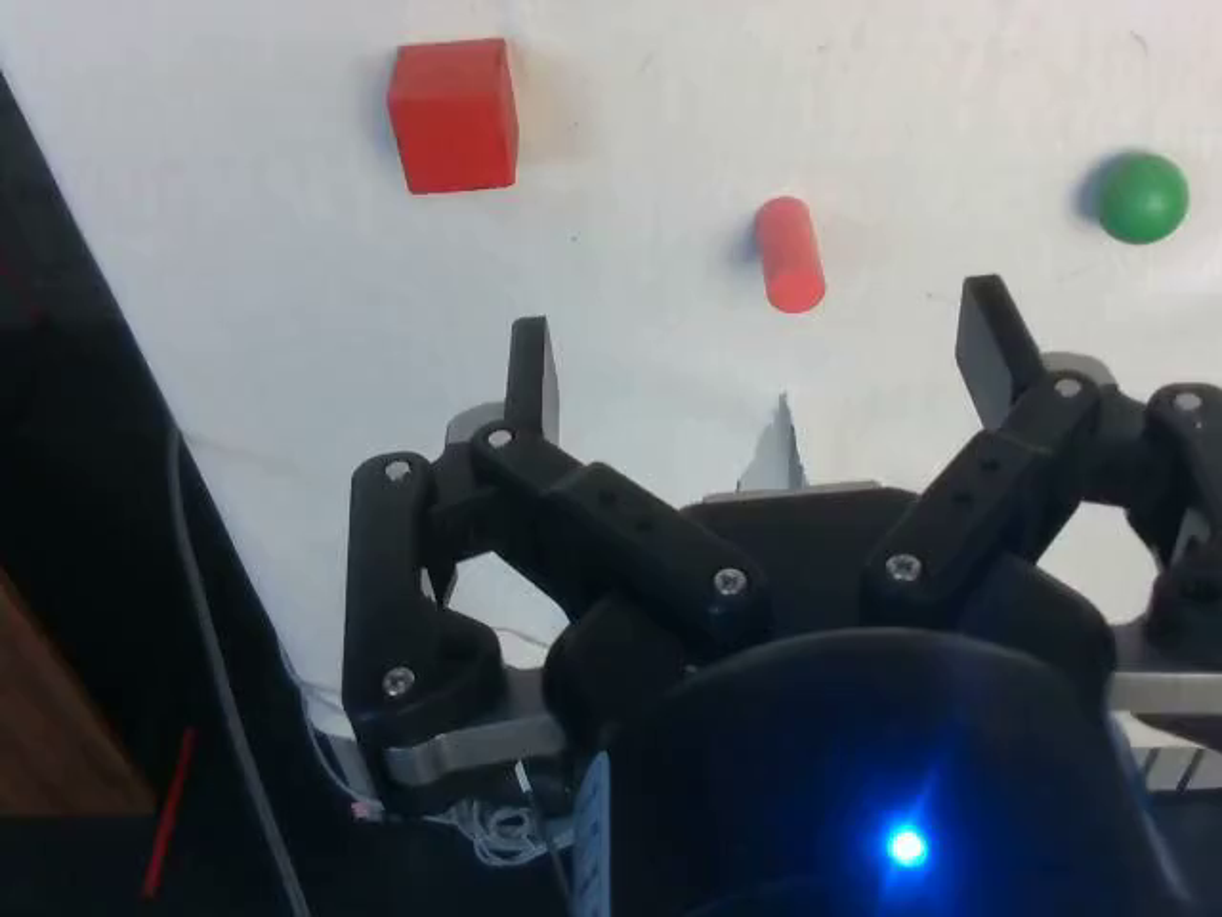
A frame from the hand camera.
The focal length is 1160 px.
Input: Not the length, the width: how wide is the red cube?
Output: About 5.6 cm.
